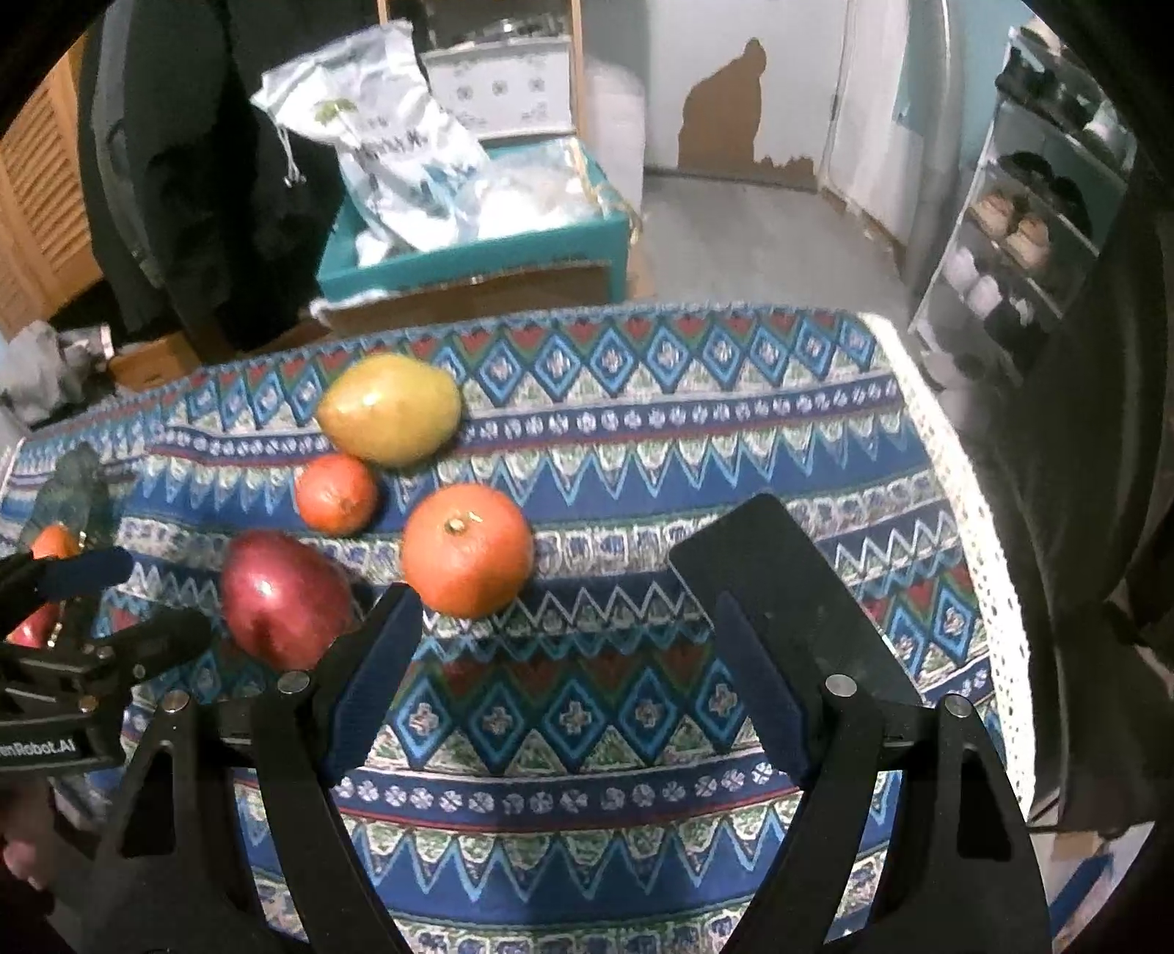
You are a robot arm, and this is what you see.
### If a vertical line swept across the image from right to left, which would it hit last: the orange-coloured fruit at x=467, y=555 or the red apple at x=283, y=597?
The red apple

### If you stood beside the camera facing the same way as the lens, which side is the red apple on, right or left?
Left

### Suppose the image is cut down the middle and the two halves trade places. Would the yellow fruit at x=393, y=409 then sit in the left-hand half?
No

